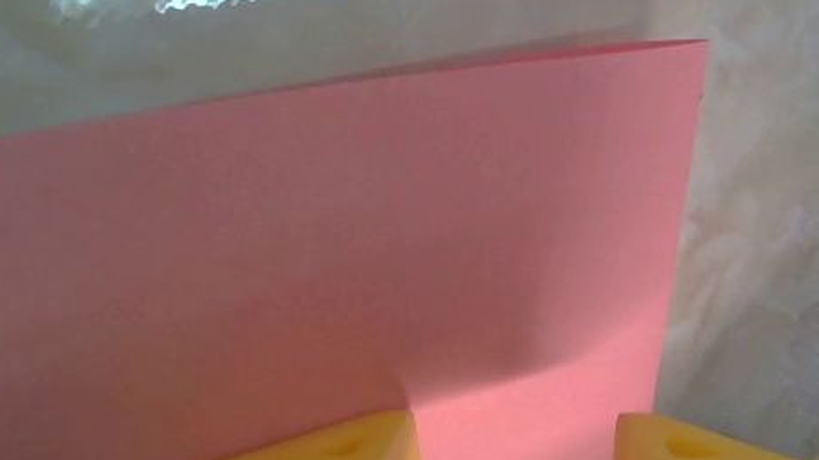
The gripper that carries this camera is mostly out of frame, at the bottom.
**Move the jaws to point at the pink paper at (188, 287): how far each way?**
Jog 3.1 cm to the left and 3.4 cm up.

